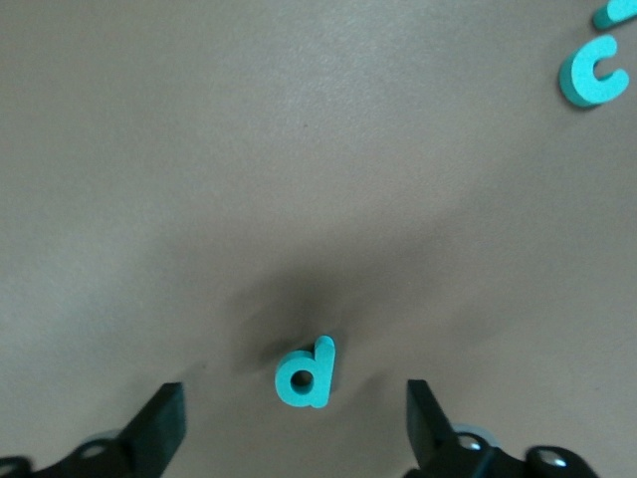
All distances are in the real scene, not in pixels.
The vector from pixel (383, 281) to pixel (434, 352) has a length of 4.2 centimeters.
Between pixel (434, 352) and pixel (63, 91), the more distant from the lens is pixel (434, 352).
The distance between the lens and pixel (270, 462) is 18.3 centimeters.
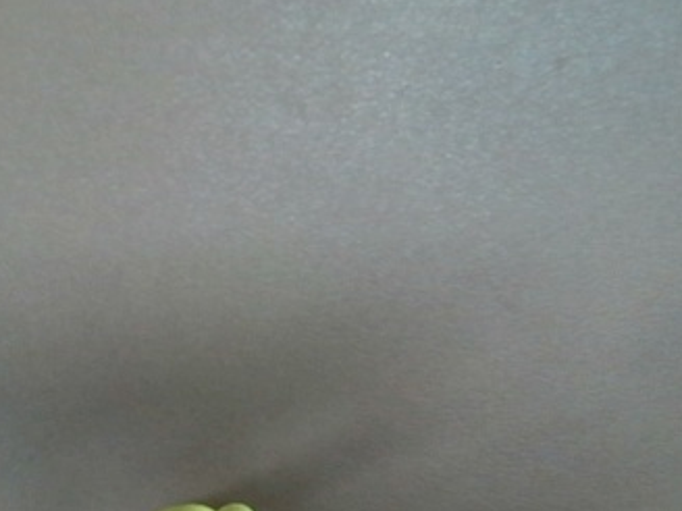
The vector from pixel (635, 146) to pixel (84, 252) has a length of 10.1 centimeters.
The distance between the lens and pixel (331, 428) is 14.8 centimeters.
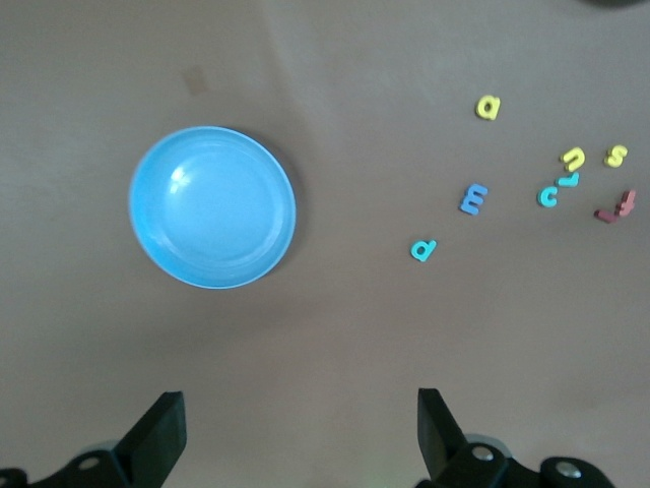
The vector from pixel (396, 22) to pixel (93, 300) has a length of 51.7 centimeters.
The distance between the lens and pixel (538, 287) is 54.0 centimeters.
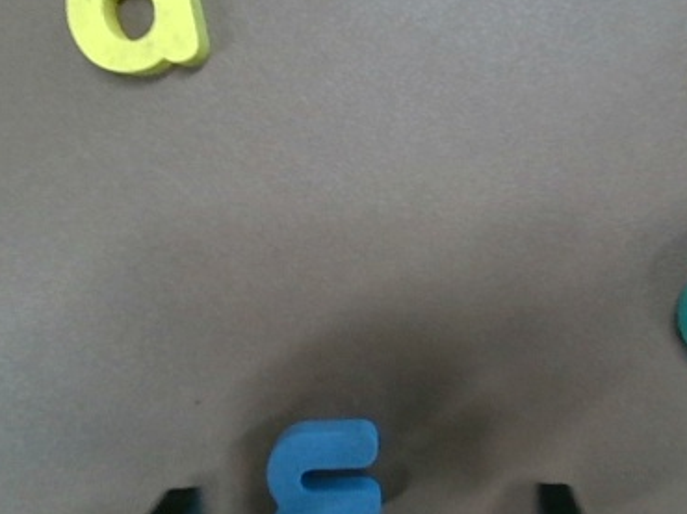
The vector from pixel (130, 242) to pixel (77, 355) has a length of 2.8 centimeters.
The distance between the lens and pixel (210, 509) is 16.7 centimeters.
